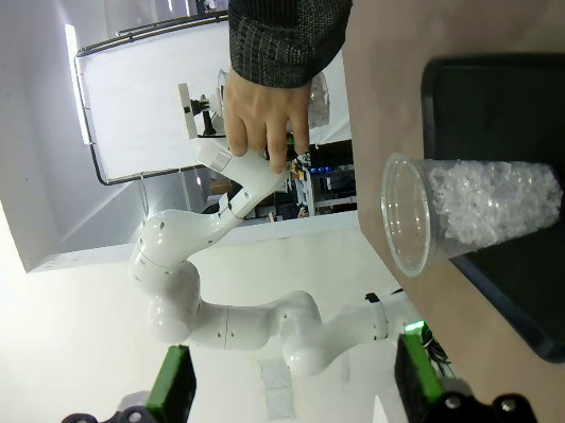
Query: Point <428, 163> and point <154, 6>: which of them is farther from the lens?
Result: point <154, 6>
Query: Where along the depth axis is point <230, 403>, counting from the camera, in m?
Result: around 2.32 m
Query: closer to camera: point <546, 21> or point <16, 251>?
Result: point <546, 21>
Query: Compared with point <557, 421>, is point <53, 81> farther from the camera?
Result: yes
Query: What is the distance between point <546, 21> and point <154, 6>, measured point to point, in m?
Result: around 6.37 m
